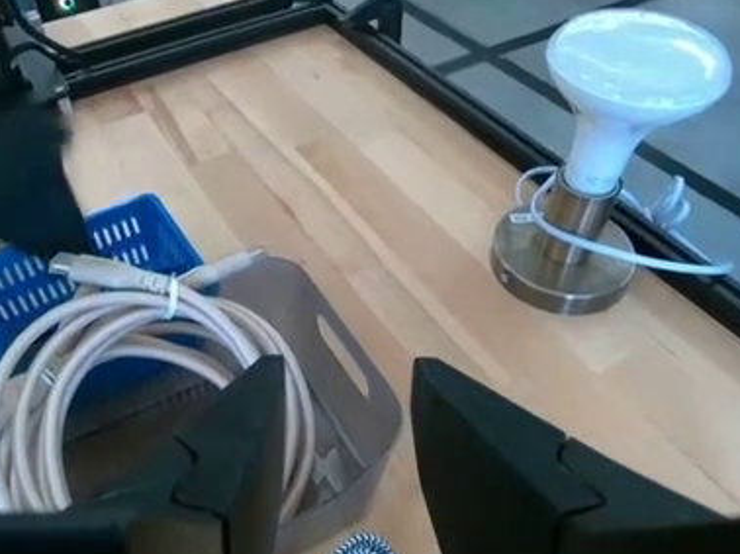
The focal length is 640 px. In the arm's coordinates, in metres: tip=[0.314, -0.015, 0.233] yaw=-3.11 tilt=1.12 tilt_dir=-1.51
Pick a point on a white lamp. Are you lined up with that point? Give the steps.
White lamp: pixel (639, 63)
Where the gripper would land if lowered vertically: below the image
Error right in the image ≈ 0.167 m
Error up in the image ≈ 0.253 m
Image right, in the arm's axes = (cos(yaw), sin(yaw)) = (cos(-3.11), sin(-3.11)) = (-1.000, -0.032)
Image up, in the arm's axes = (-sin(yaw), cos(yaw)) = (0.032, -1.000)
Move = error right × image right + error up × image up = 0.167 × (-1.000, -0.032) + 0.253 × (0.032, -1.000) = (-0.159, -0.258) m
Goal = tip + move = (0.314, -0.015) + (-0.159, -0.258) = (0.155, -0.273) m
Distance to move = √((-0.159)² + (-0.258)²) = 0.303 m
Lined up (within 0.02 m)? 0.303 ≥ 0.02, so no
